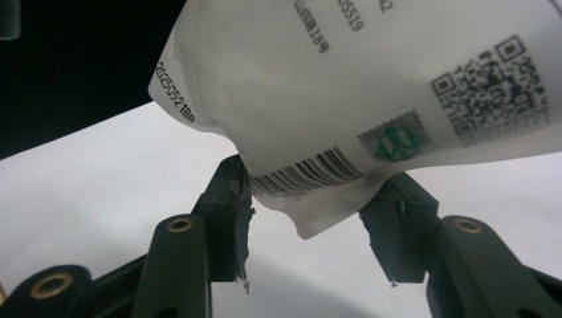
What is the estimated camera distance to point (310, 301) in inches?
5.61

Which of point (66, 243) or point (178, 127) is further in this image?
point (178, 127)

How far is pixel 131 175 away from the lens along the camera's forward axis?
0.248 m

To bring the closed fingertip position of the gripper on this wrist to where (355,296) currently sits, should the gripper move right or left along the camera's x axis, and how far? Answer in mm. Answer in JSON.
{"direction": "right", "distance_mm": 29}

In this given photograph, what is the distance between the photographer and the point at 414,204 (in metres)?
0.070

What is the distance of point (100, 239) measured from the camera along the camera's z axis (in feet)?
0.625

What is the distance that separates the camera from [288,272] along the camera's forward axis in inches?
6.18

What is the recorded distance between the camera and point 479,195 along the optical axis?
18.9cm

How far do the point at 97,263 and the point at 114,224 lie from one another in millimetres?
32

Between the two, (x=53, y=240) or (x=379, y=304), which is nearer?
(x=379, y=304)

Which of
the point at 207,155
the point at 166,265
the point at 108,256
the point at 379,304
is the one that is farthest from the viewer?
the point at 207,155

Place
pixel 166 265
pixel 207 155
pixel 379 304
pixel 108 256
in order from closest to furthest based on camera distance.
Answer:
pixel 166 265, pixel 379 304, pixel 108 256, pixel 207 155

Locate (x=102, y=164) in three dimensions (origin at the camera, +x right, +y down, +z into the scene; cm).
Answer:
(-16.5, 0.6, 26.6)

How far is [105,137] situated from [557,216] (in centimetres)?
38.5

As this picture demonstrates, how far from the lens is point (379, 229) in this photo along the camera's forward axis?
3.32 inches

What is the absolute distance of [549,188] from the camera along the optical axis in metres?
0.187

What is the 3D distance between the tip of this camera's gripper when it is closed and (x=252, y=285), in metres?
0.077

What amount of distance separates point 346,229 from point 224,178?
11.4 centimetres

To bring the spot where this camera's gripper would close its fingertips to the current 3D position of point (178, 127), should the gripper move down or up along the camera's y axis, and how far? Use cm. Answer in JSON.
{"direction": "up", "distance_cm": 4.0}

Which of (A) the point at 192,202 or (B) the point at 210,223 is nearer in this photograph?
(B) the point at 210,223

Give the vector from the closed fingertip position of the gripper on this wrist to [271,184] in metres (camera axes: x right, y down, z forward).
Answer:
(-0.012, 0.001, -0.026)

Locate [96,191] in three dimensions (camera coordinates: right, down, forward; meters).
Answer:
(-0.151, 0.027, 0.234)

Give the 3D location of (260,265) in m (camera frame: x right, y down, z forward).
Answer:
(-0.011, 0.060, 0.162)

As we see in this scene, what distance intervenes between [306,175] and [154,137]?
26.5cm

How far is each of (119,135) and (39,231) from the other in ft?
0.435

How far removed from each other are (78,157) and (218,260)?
27.6 cm

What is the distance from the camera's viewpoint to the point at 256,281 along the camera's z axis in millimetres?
154
